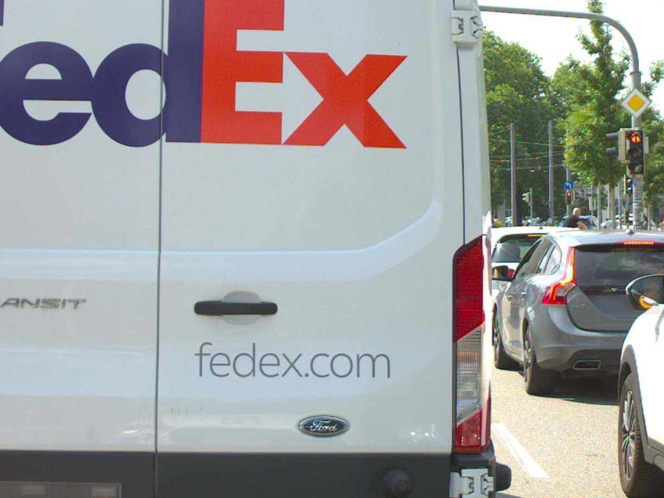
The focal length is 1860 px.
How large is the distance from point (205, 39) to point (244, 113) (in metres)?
0.25

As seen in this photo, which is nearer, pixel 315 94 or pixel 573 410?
pixel 315 94

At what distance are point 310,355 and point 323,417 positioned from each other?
0.18 meters

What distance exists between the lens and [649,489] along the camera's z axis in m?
10.1

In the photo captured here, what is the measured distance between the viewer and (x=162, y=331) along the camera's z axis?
5.31 meters

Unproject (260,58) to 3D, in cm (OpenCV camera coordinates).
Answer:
(-21, -54, 534)

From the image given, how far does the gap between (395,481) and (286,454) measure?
32 cm

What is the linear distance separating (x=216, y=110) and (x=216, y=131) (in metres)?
0.06

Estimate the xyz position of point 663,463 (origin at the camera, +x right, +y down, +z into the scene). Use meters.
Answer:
(1.76, 1.13, 9.93)

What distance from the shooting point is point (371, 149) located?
533cm

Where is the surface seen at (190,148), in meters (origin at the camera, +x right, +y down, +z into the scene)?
(-0.40, -0.29, 5.32)

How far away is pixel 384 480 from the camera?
5.24 meters

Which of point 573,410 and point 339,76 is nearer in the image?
point 339,76

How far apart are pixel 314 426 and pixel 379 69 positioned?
104cm

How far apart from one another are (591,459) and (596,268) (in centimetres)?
405

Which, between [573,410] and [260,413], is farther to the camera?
[573,410]

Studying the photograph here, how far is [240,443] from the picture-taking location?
524 cm

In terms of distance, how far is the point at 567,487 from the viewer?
10.8 metres

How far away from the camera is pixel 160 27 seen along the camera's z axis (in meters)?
5.38

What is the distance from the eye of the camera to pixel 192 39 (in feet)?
17.6

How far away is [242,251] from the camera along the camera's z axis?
5.30 meters
